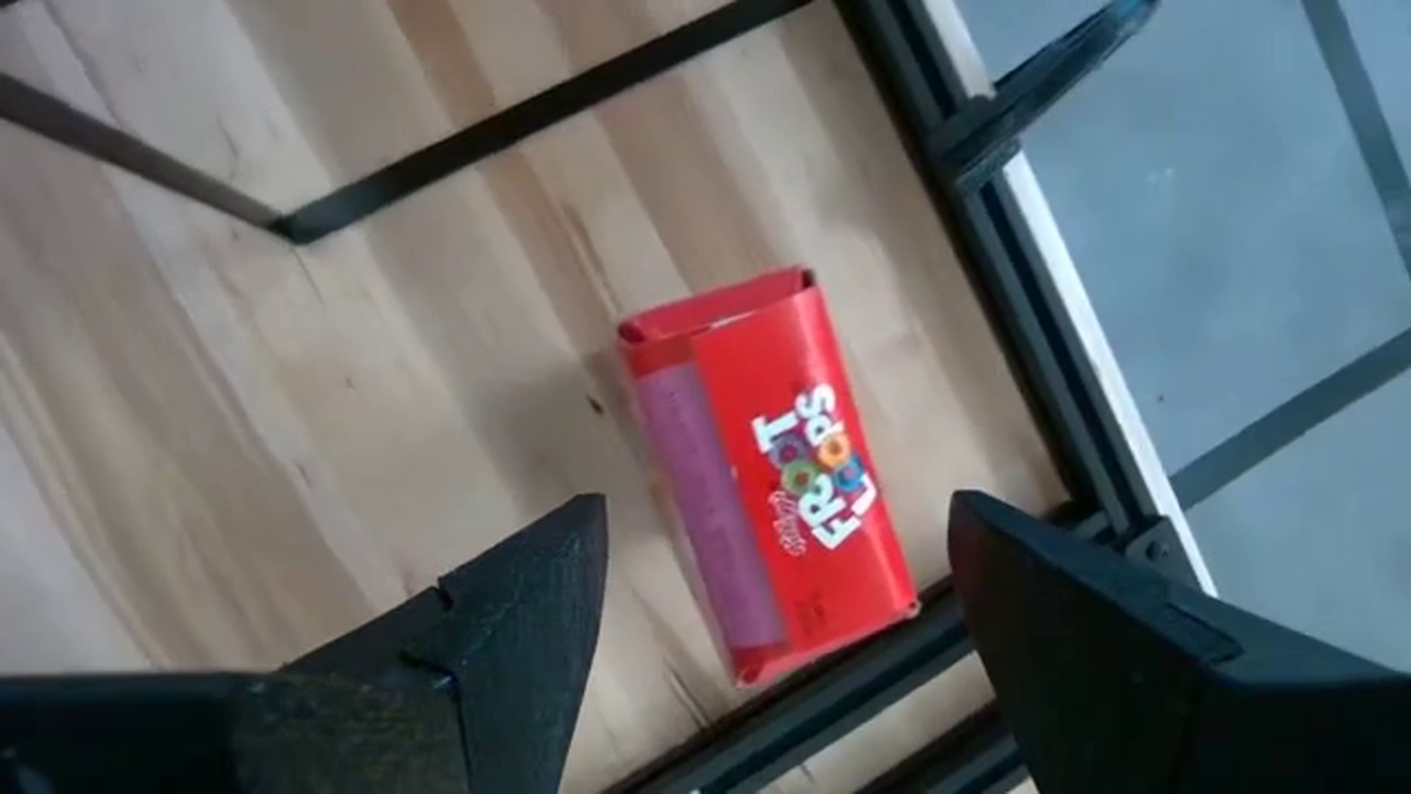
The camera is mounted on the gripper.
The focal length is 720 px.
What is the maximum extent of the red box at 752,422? ~72 mm
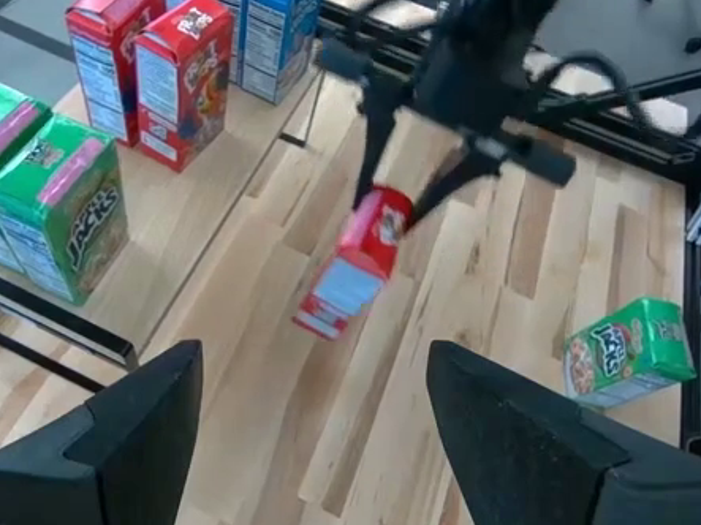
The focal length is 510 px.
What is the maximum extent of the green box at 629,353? ~125 mm
